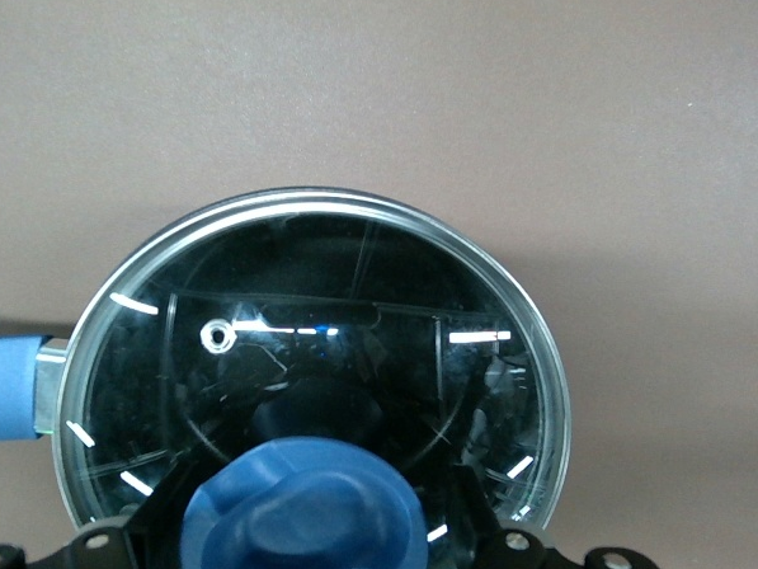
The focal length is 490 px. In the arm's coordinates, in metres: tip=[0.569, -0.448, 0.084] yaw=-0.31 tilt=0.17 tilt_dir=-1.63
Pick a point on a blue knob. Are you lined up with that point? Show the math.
Blue knob: pixel (305, 516)
Spot straight below the gripper: (324, 479)
Gap right in the image ≈ -0.004 m
Gap up in the image ≈ 0.016 m, ignoring height (the point only appears below the landing spot because of the viewpoint)
Image right, in the arm's axes = (cos(yaw), sin(yaw)) = (cos(-0.31), sin(-0.31)) = (0.952, -0.305)
Image up, in the arm's axes = (-sin(yaw), cos(yaw)) = (0.305, 0.952)
Move = gap right × image right + gap up × image up = -0.004 × (0.952, -0.305) + 0.016 × (0.305, 0.952) = (0.001, 0.016) m
Target = tip + move = (0.569, -0.448) + (0.001, 0.016) = (0.570, -0.432) m
Length of the move = √(0.001² + 0.016²) = 0.016 m
Lined up (within 0.02 m)? 0.016 < 0.02, so yes
